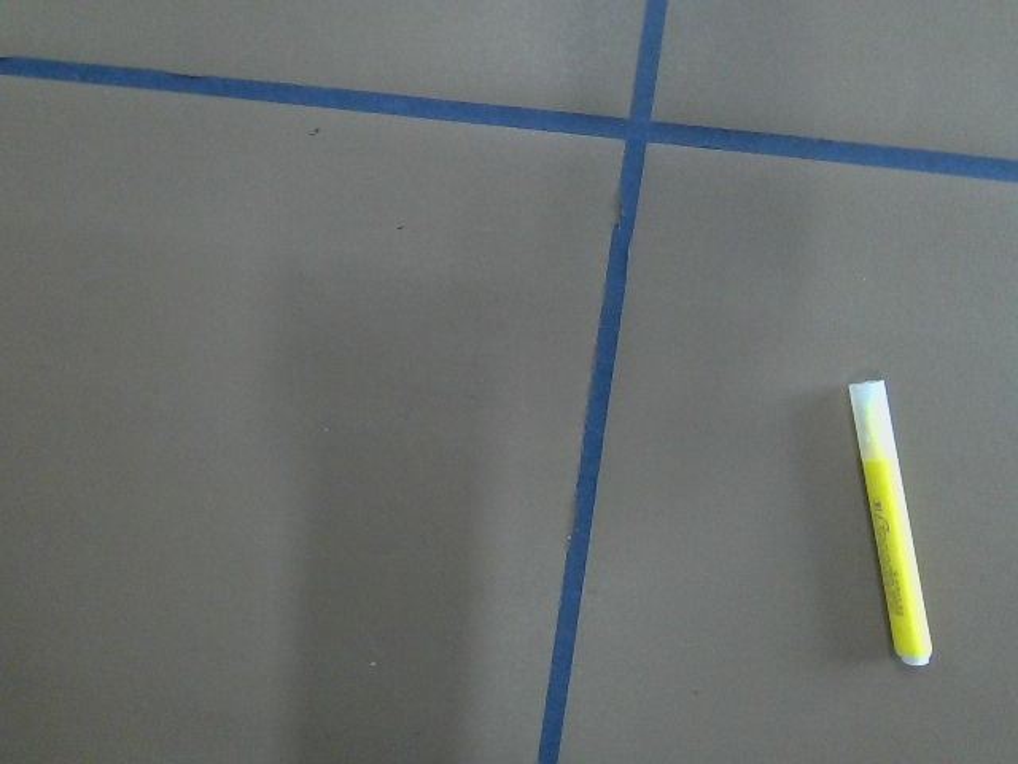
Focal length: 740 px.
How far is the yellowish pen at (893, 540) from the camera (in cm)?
34.8
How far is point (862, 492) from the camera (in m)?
0.351
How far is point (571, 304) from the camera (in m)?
0.360
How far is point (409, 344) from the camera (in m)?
0.366
